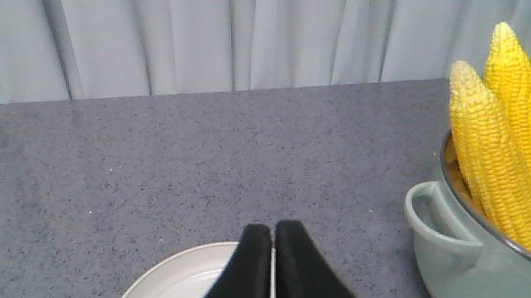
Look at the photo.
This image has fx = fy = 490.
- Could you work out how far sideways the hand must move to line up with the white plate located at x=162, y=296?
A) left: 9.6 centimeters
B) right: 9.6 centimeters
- A)
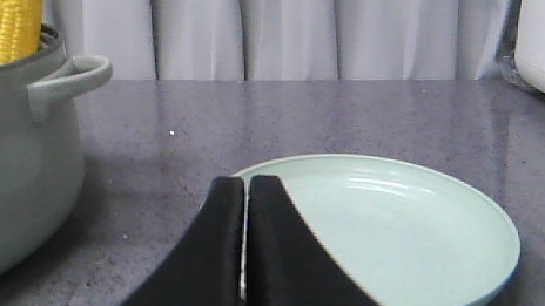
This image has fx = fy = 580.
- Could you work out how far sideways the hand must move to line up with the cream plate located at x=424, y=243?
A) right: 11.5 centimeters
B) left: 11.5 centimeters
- A)
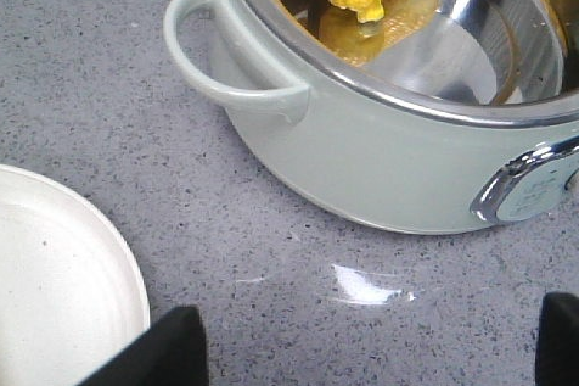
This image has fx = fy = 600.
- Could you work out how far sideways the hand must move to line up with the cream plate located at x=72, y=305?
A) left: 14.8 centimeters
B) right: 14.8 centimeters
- A)
